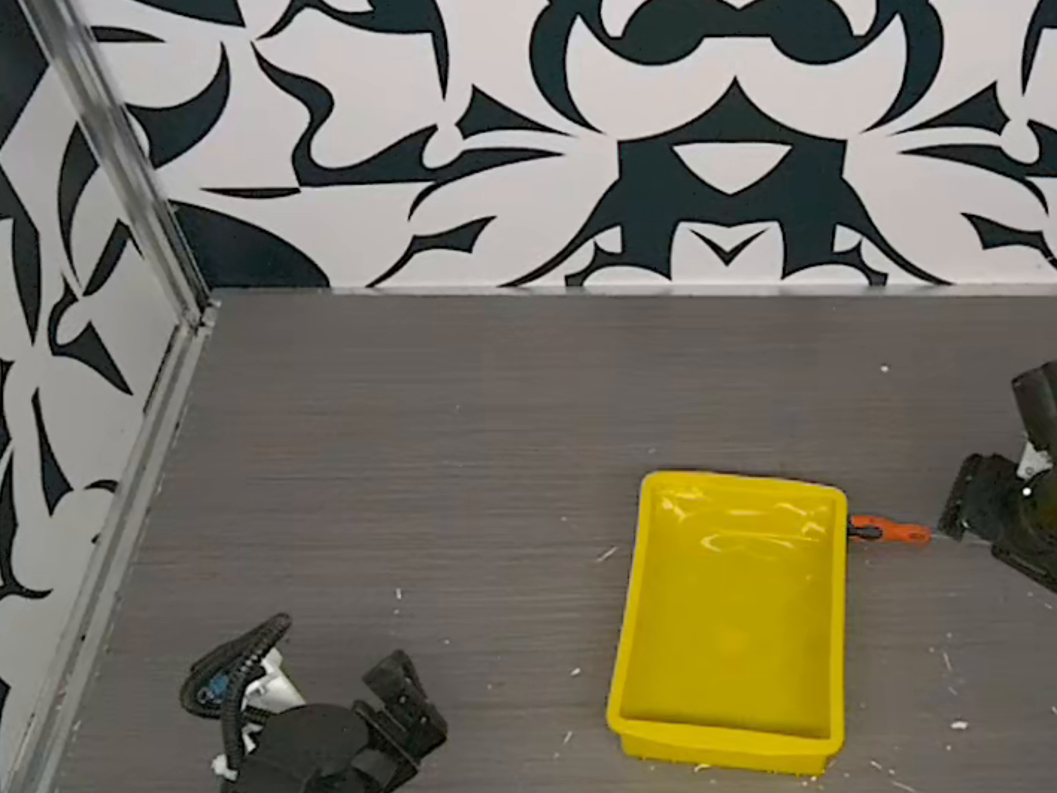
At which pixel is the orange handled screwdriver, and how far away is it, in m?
(865, 528), 1.015 m
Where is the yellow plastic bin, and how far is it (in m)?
(731, 626), 0.988 m
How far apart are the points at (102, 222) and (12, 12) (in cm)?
22.2
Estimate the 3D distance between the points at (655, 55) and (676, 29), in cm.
4.3
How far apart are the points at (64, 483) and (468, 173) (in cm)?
48.8
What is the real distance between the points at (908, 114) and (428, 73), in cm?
46.9
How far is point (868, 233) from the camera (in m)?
1.228
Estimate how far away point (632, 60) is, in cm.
107.5
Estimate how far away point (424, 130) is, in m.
1.129
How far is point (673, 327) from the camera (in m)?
1.273
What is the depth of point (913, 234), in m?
1.231
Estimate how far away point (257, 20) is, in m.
1.034
